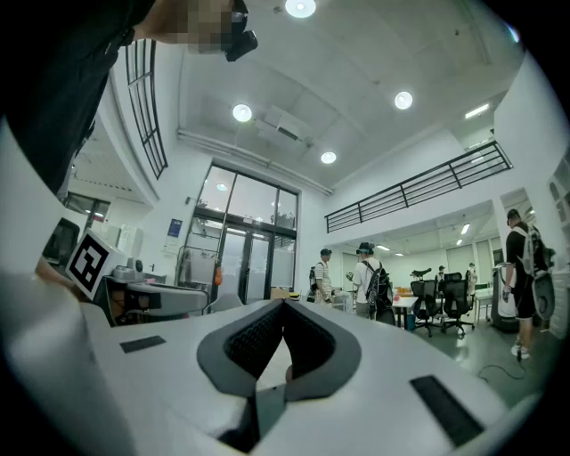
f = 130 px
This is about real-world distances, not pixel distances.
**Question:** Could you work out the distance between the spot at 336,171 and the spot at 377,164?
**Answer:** I get 1.70 metres.

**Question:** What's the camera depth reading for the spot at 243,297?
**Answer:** I'd say 3.74 metres.

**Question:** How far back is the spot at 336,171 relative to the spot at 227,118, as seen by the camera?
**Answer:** That's about 1.98 metres.

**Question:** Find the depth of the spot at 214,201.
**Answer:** 3.82 metres.

